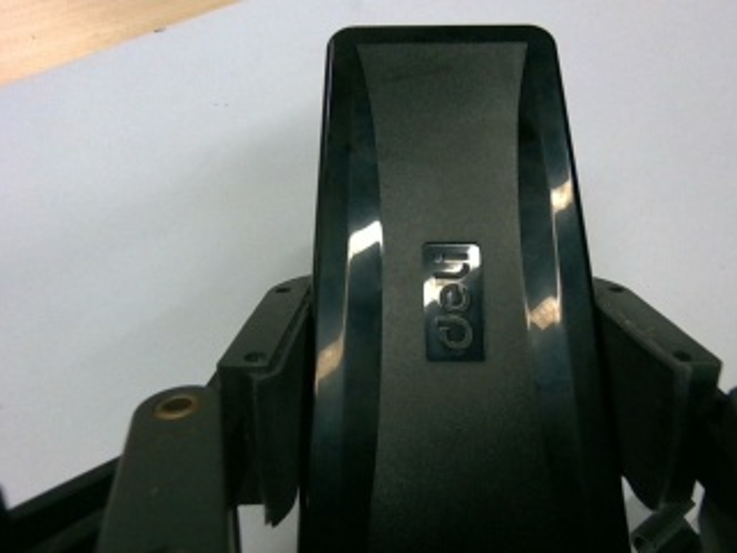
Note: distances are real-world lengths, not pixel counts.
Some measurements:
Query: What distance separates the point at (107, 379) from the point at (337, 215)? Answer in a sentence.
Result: The Euclidean distance from the point at (107, 379) to the point at (337, 215) measures 9.3 centimeters.
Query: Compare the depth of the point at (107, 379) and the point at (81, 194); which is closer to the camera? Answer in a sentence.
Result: Between the point at (107, 379) and the point at (81, 194), the lens is nearest to the point at (107, 379).
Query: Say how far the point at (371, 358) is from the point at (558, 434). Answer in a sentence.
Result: As the crow flies, the point at (371, 358) to the point at (558, 434) is 3.0 centimeters.
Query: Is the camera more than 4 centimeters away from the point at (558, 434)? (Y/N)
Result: Y
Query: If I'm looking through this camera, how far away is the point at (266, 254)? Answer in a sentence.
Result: The point at (266, 254) has a depth from the camera of 15.9 centimeters.
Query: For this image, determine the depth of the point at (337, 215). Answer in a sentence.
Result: From the lens, the point at (337, 215) is about 8.6 centimeters away.
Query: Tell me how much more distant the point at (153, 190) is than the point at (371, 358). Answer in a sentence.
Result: Seen from the camera, the point at (153, 190) lies further off than the point at (371, 358) by about 9.1 centimeters.
